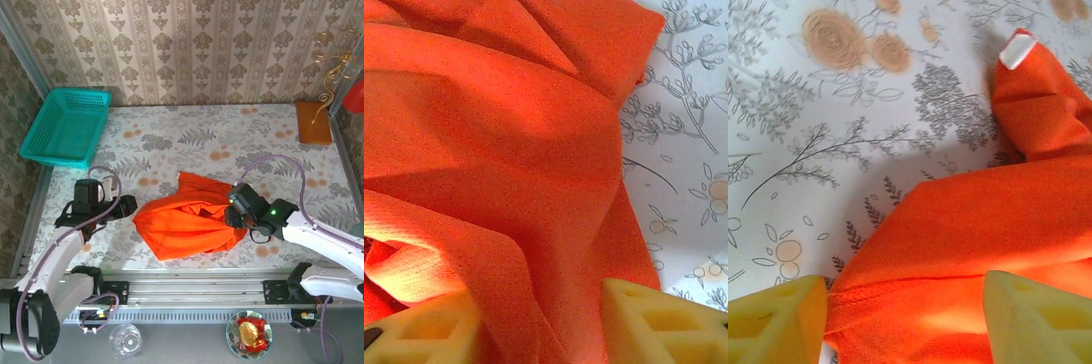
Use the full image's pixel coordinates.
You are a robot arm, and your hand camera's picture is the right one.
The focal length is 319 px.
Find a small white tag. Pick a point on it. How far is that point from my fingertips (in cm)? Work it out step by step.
Where the fingertips would meet: pixel (905, 289), depth ≈ 9.4 cm
Small white tag: pixel (1018, 50), depth ≈ 23.5 cm
Forward = object depth - fingertip depth = 23.5 - 9.4 = 14.1 cm
Right of the fingertips ≈ 8.7 cm
Down from the fingertips ≈ -12.6 cm
Straight-line distance = √(forward² + right² + down²) = √(14.1² + 8.7² + (-12.6)²) = 20.8 cm
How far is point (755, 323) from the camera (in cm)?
7.3
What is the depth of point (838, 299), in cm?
15.2
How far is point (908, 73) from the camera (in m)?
0.22
